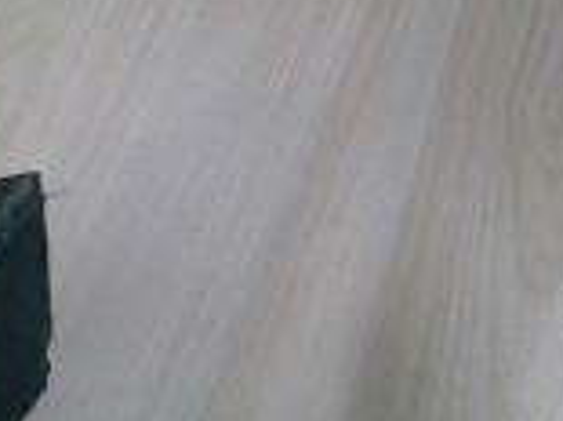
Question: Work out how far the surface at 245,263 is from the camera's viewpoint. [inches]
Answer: 7.9 in

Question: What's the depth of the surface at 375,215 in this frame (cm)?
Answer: 20.8 cm

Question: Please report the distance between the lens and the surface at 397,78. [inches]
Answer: 9.2 in

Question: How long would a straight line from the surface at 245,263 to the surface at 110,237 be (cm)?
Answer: 3.7 cm

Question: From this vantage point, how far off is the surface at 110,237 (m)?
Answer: 0.207 m

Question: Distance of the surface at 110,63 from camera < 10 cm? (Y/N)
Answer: N

